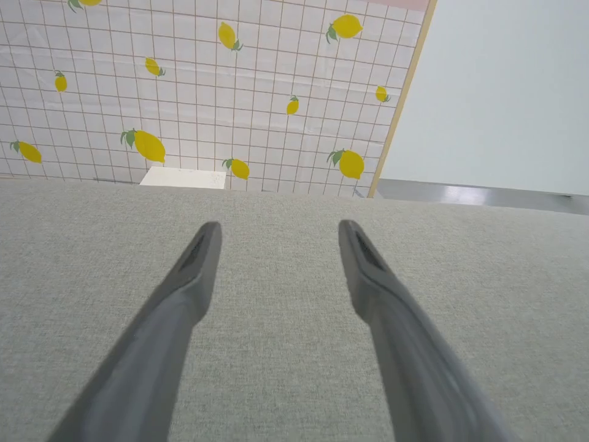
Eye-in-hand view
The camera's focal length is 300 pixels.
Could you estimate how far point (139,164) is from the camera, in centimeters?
approximately 85.5 cm
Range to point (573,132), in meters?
approximately 1.187 m
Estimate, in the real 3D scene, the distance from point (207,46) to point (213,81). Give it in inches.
approximately 3.3 in
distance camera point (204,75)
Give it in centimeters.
approximately 73.8 cm
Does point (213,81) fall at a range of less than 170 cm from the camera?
yes
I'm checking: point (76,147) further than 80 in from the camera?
no
